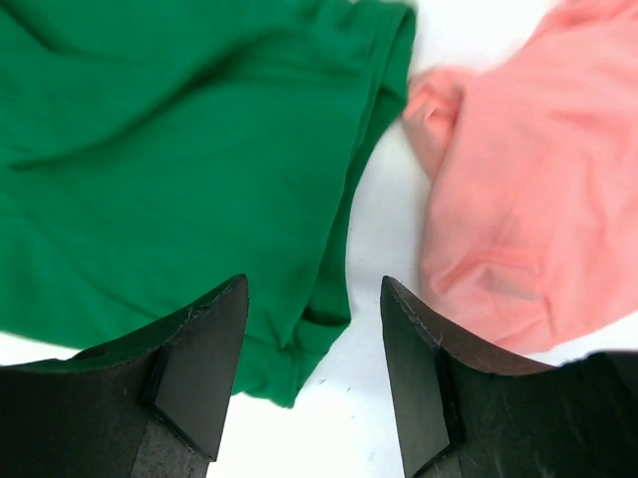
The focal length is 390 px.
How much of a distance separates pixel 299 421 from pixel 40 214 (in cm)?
18.8

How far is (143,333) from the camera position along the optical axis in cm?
9.0

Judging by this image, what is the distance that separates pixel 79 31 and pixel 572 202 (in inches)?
11.03

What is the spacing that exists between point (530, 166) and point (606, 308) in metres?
0.137

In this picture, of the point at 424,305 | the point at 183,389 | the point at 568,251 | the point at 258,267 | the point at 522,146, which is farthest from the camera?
the point at 568,251

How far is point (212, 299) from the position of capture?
0.374 ft

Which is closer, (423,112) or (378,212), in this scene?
(423,112)

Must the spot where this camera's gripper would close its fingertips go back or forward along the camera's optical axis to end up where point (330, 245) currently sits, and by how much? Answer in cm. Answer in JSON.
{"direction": "forward", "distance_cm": 7.6}

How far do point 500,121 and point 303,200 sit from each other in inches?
4.60

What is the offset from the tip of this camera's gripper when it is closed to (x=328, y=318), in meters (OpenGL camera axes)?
(0.006, -0.030, -0.086)

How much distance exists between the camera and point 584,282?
0.885 feet

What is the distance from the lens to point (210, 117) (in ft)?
0.582

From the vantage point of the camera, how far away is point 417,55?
21.7 cm

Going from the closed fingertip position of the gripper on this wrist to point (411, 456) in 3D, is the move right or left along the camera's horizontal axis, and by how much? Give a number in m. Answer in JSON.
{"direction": "right", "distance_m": 0.026}

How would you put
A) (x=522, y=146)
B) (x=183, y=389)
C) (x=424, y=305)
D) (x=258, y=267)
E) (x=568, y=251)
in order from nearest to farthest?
(x=183, y=389) → (x=424, y=305) → (x=258, y=267) → (x=522, y=146) → (x=568, y=251)

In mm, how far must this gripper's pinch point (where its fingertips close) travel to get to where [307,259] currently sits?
56

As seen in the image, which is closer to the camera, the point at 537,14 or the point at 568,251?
the point at 537,14

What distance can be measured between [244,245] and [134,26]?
0.363 ft

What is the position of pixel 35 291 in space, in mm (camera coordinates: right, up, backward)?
(-141, -26, -187)

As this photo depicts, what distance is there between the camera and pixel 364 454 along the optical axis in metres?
0.272

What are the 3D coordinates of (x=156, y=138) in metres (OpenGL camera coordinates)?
(-0.076, 0.044, -0.174)

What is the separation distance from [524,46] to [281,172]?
171mm

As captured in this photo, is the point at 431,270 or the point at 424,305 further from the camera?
the point at 431,270

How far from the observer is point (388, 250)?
24.1 centimetres

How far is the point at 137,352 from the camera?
0.251 feet

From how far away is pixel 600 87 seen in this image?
222 millimetres

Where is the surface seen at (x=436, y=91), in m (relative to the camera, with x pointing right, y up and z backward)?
(0.057, 0.076, -0.202)
